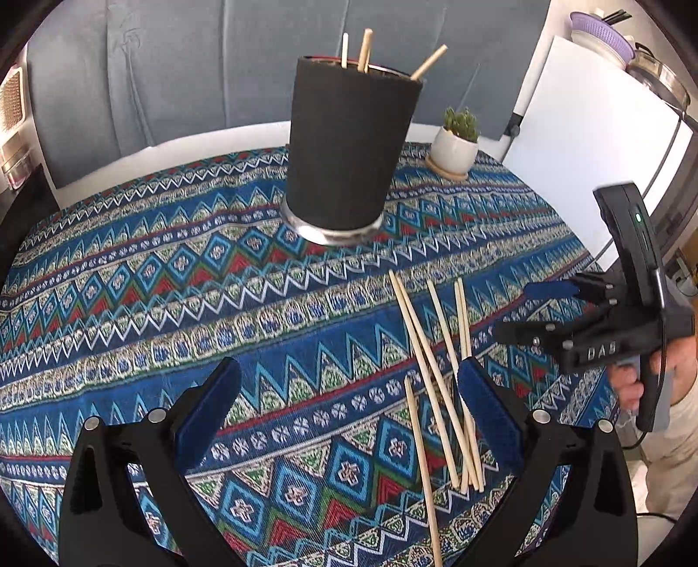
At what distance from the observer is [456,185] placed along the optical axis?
0.397 meters

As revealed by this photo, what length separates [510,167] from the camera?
2.432 ft

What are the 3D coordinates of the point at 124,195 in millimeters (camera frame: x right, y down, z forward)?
(-304, -122, 257)

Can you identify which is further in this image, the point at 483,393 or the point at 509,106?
the point at 509,106

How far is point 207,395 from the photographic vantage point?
78 millimetres

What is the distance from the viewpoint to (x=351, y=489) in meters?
0.135

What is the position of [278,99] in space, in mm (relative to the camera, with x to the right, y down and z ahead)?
(-123, -331, 386)

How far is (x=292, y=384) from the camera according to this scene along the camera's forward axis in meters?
0.173

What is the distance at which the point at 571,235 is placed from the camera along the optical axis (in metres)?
0.416

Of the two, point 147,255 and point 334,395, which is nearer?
point 334,395

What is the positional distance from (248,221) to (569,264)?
19.32 inches

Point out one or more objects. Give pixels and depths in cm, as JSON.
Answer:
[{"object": "cloth", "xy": [175, 305], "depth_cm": 18.9}, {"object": "potted succulent", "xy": [456, 140], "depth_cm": 35.6}, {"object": "black holder", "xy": [345, 148], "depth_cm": 19.0}]

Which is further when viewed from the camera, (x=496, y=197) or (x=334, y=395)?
(x=496, y=197)

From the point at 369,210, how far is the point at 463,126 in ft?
0.868

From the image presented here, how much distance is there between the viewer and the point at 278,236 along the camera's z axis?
0.837ft

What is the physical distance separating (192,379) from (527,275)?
1.239 ft

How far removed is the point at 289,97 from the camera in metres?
0.391

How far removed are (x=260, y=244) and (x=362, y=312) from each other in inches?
4.54
